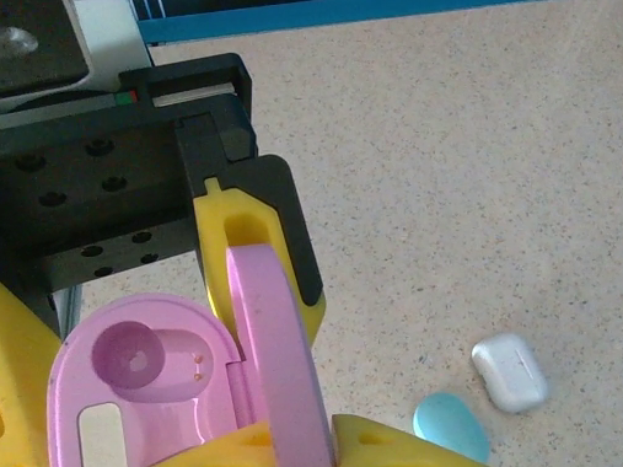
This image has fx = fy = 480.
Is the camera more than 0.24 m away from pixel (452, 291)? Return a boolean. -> true
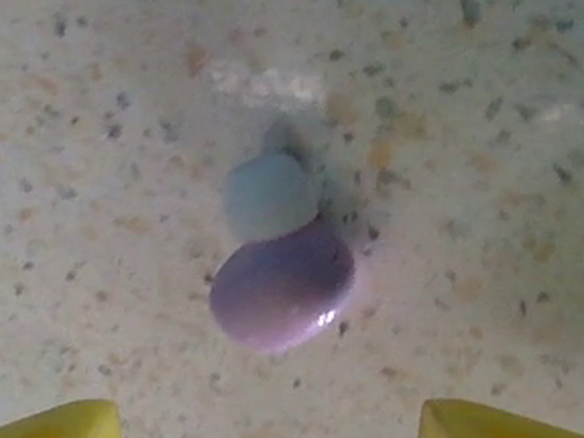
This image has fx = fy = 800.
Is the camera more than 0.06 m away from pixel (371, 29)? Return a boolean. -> true
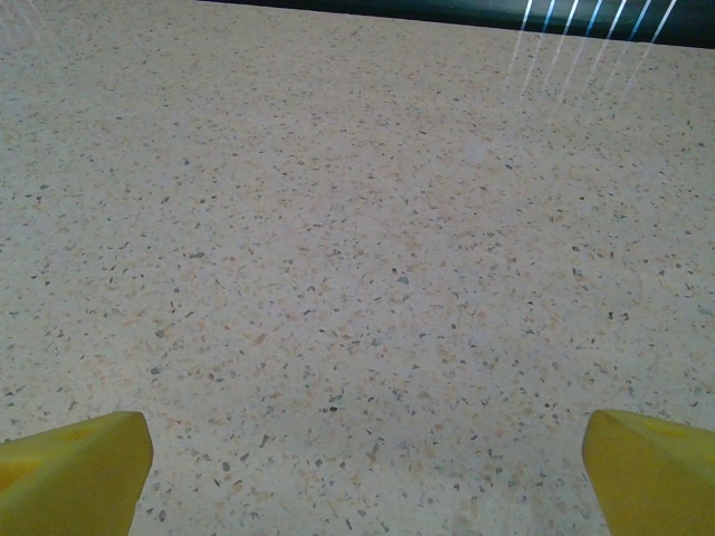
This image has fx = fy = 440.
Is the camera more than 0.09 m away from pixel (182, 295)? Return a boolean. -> true
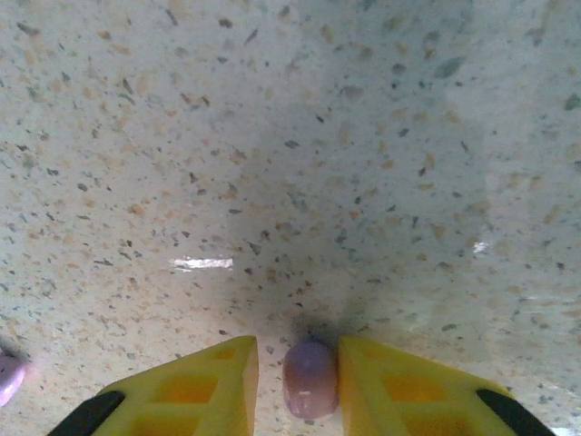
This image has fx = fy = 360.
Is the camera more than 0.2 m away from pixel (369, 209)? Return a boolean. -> false
